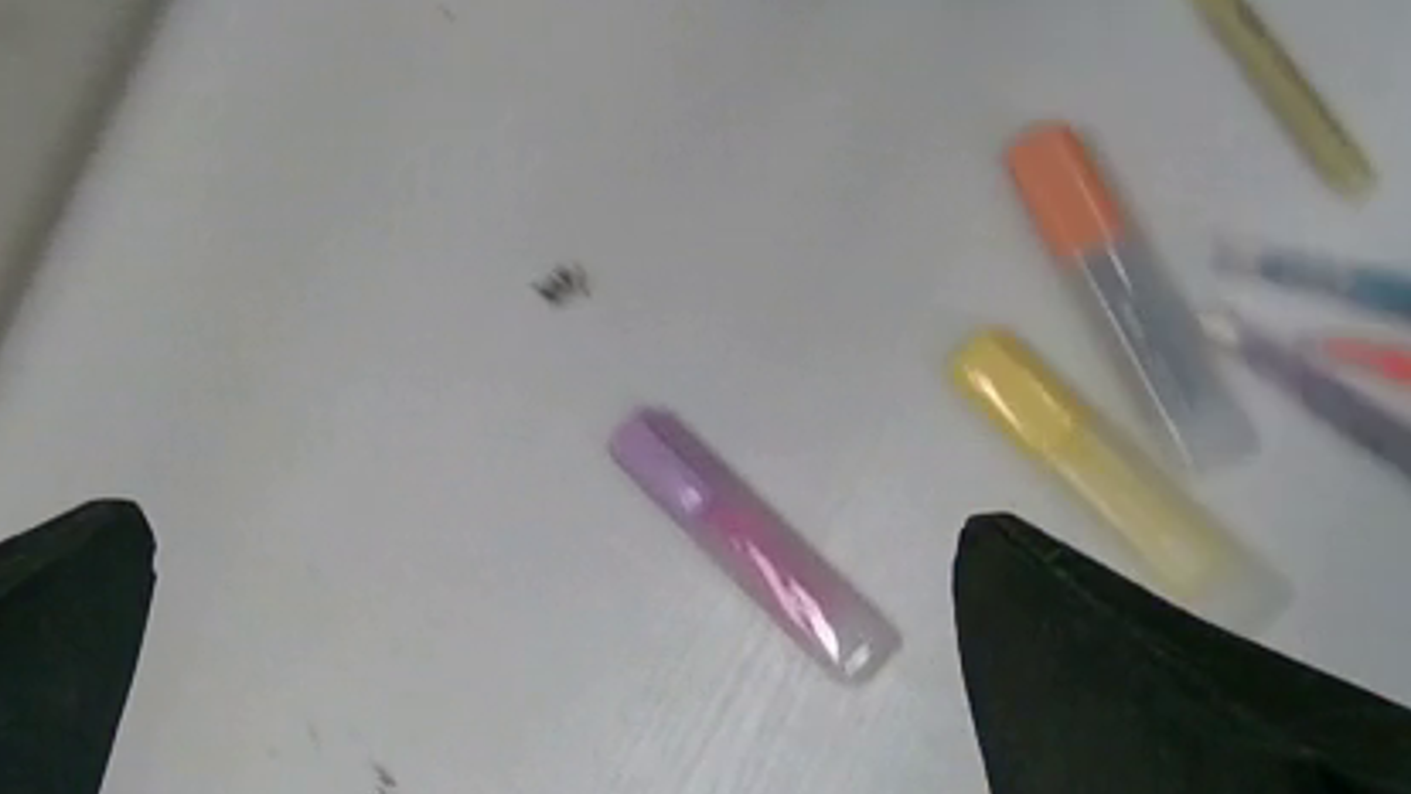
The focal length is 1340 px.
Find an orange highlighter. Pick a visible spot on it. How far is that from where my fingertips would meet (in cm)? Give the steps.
Where the fingertips would meet: pixel (543, 537), depth ≈ 14.9 cm
Orange highlighter: pixel (1071, 202), depth ≈ 41.1 cm
Forward = object depth - fingertip depth = 41.1 - 14.9 = 26.2 cm
Right of the fingertips ≈ 15.3 cm
Down from the fingertips ≈ -7.3 cm
Straight-line distance = √(forward² + right² + down²) = √(26.2² + 15.3² + (-7.3)²) = 31.2 cm
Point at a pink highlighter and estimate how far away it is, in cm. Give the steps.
Position in the image: (748, 536)
Edge pixels: (630, 420), (878, 668)
Span in the image = √((878 - 630)² + (668 - 420)²) = 351 px
Actual span ≈ 11.6 cm
Distance = focal length × actual span / span in the image = 1340 × 11.6 / 351 = 44.3 cm
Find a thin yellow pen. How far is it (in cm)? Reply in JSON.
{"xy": [1276, 76], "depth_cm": 40.0}
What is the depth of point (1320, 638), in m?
0.375
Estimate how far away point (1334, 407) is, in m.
0.381
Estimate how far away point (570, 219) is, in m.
0.506
